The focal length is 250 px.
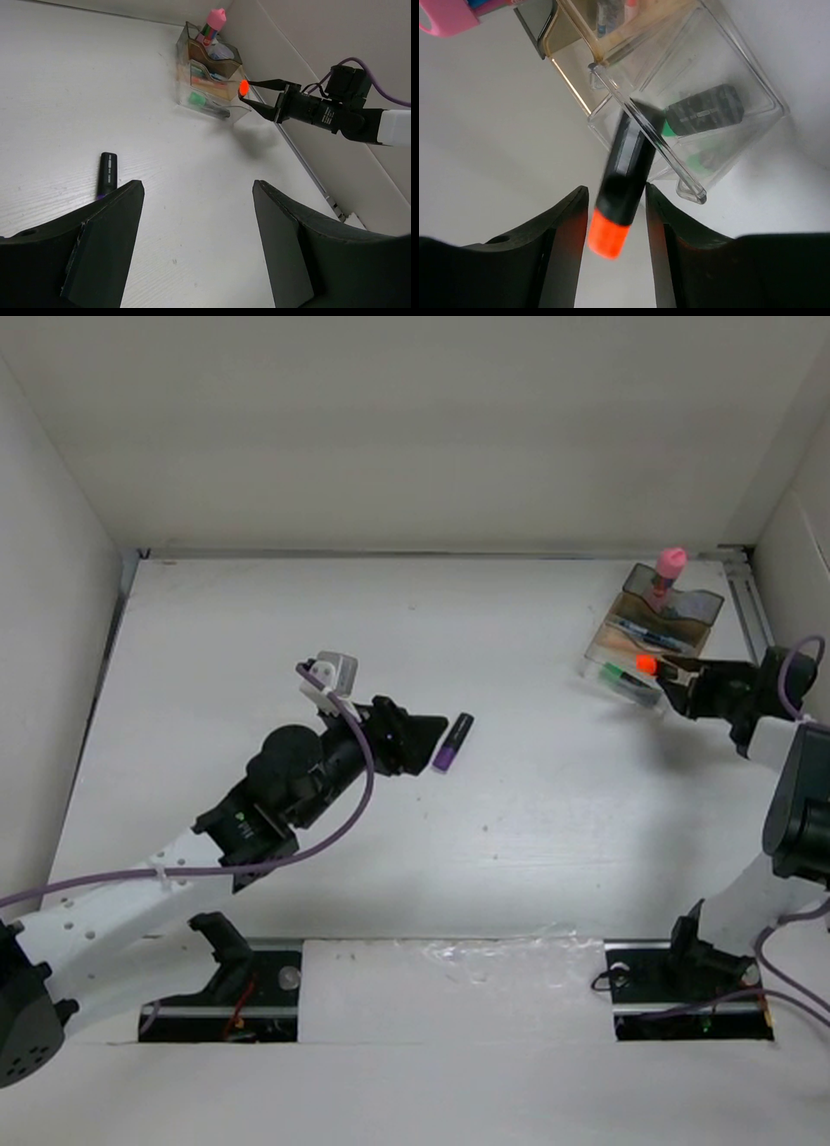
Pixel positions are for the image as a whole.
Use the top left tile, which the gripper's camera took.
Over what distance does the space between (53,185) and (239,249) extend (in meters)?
0.309

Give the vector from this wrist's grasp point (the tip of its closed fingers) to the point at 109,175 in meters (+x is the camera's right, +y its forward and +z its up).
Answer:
(-0.137, 0.215, -0.009)

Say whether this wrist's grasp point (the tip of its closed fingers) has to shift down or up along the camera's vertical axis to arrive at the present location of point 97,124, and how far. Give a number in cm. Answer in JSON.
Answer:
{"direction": "up", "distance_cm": 7.0}

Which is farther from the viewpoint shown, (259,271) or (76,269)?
(259,271)

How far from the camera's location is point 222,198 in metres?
0.476

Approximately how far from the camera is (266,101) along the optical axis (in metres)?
0.784

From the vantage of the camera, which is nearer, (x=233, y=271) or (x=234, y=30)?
(x=233, y=271)

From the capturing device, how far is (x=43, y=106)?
0.376 metres

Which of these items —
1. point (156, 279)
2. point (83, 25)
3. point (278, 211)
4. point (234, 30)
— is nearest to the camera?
point (278, 211)

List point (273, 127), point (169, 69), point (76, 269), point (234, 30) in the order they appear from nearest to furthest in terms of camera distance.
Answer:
1. point (76, 269)
2. point (169, 69)
3. point (273, 127)
4. point (234, 30)

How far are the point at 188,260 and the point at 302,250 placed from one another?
33.6 cm

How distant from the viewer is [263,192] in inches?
4.79

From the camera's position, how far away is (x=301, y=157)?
751mm

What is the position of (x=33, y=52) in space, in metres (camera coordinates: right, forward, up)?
(-0.290, 0.415, 0.176)

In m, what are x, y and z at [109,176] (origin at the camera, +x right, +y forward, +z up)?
(-0.142, 0.364, -0.027)

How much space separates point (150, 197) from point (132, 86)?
234mm

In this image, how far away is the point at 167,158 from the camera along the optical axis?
45.4cm

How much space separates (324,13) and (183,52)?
36.9 centimetres

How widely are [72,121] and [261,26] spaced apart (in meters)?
0.621

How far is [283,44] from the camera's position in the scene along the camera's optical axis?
0.718 metres

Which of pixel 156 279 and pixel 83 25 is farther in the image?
pixel 83 25

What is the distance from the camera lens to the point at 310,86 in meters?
0.690

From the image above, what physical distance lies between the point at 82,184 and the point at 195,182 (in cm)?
19.0

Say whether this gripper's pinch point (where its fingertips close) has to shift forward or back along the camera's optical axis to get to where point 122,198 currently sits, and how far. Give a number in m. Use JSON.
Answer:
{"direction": "back", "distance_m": 0.036}

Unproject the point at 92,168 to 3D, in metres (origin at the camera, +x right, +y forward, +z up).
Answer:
(-0.171, 0.371, -0.015)

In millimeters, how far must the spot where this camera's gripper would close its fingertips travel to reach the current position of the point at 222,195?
337

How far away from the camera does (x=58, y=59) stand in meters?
0.435
